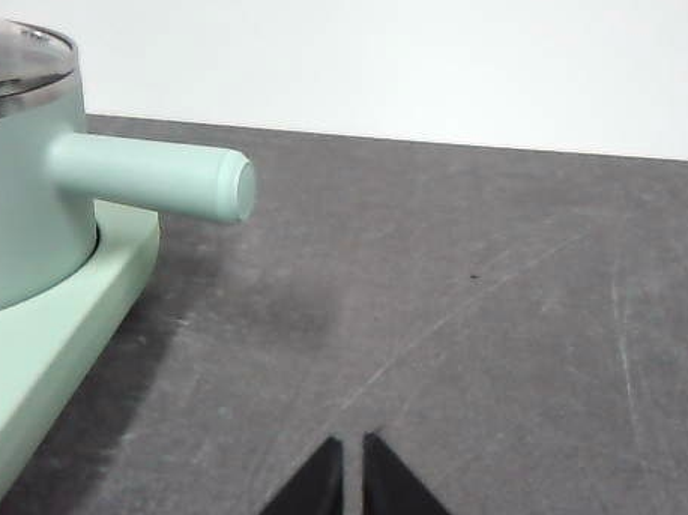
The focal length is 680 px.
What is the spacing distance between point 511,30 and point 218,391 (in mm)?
490

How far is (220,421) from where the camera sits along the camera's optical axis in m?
0.32

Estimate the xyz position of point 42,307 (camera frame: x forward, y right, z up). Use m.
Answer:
(0.295, -0.130, -0.022)

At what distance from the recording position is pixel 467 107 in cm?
70.3

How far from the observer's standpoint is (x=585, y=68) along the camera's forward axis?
2.219ft

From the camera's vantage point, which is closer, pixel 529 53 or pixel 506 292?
pixel 506 292

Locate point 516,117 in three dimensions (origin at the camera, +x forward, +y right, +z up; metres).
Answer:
(0.704, 0.176, 0.143)

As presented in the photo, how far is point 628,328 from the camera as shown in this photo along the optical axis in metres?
0.41

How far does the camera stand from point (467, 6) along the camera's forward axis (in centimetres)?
66.1

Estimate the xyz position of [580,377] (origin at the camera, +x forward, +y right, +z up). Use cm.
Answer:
(36.6, 12.9, -6.6)

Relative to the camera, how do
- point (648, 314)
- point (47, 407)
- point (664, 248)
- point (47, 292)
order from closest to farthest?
point (47, 407) → point (47, 292) → point (648, 314) → point (664, 248)

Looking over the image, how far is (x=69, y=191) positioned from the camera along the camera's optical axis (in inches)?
11.79

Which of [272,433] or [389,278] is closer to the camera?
[272,433]

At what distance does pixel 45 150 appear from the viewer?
0.942 feet

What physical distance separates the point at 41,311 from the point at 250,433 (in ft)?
0.35

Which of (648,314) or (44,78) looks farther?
(648,314)

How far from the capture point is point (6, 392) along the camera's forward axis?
0.806ft

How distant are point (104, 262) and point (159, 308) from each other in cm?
7.5

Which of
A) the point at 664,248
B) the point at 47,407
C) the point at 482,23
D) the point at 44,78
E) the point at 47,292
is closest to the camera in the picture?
the point at 47,407

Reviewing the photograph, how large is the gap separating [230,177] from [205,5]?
1.528 ft

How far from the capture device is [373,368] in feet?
1.19

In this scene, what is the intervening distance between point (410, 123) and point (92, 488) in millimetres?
527

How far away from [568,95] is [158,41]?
41.6cm
